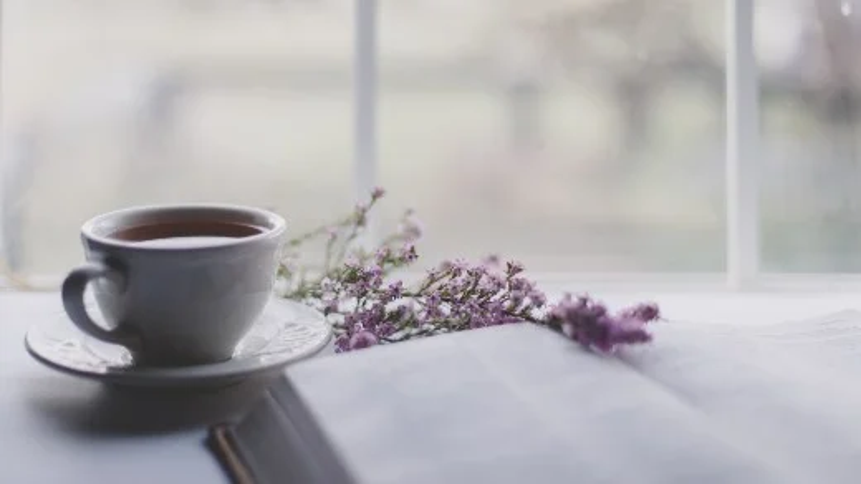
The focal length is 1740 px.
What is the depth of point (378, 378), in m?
0.744
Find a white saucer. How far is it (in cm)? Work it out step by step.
Pixel: (250, 352)
Endpoints: (28, 352), (327, 342)
Span in pixels = sqrt((327 - 28)^2 + (352 - 342)^2) = 299 px
Actual span ≈ 14.1 cm
Depth = focal length * actual span / span in pixels = 1740 * 14.1 / 299 = 82.1 cm
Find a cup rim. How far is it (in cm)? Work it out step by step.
Pixel: (177, 208)
Endpoints: (81, 227), (285, 222)
Span in pixels = sqrt((285 - 81)^2 + (227 - 222)^2) = 204 px
Actual span ≈ 9.6 cm
Depth = focal length * actual span / span in pixels = 1740 * 9.6 / 204 = 81.9 cm
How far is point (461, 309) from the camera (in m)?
0.864
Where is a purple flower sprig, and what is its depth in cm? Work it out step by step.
Pixel: (437, 292)
Endpoints: (282, 266), (646, 329)
Span in pixels = sqrt((646 - 282)^2 + (329 - 266)^2) = 369 px
Actual span ≈ 18.4 cm
Depth = focal length * actual span / span in pixels = 1740 * 18.4 / 369 = 86.8 cm
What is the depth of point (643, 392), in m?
0.728
